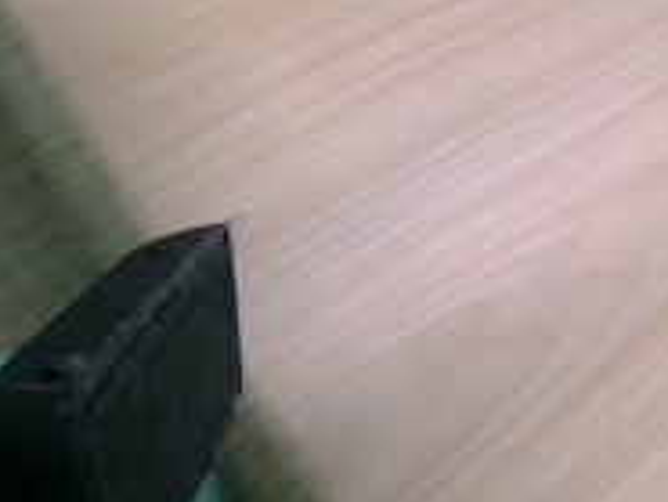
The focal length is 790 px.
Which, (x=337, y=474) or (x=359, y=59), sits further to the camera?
(x=359, y=59)

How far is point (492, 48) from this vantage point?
30.1 cm

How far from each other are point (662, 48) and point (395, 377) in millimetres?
174

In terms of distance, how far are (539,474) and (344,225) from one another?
103 millimetres

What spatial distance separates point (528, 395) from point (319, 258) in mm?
82

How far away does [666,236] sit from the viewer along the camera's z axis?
0.262 meters

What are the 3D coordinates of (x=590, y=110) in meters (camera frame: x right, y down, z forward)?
(0.098, -0.054, 0.287)

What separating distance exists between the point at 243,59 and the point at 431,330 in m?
0.127

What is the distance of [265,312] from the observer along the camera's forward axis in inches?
10.15

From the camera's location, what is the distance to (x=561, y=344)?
247 mm

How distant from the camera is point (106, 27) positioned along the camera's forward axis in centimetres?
31.2

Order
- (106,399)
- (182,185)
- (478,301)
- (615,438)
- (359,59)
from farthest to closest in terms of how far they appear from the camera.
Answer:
1. (359,59)
2. (182,185)
3. (478,301)
4. (615,438)
5. (106,399)

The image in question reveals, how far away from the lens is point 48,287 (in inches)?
10.26

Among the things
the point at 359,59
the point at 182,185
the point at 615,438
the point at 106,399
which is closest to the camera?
the point at 106,399

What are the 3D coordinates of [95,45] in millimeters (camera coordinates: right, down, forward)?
(-87, -77, 309)

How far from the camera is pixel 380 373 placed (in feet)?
0.811

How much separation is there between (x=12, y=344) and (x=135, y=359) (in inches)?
7.67

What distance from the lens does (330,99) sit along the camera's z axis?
29.3 cm

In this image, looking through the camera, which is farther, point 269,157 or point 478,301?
point 269,157

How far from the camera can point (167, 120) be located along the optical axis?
292 mm

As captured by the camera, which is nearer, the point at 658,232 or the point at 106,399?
the point at 106,399

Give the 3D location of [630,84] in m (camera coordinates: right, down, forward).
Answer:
(0.116, -0.065, 0.291)

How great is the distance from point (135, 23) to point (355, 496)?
0.195 meters
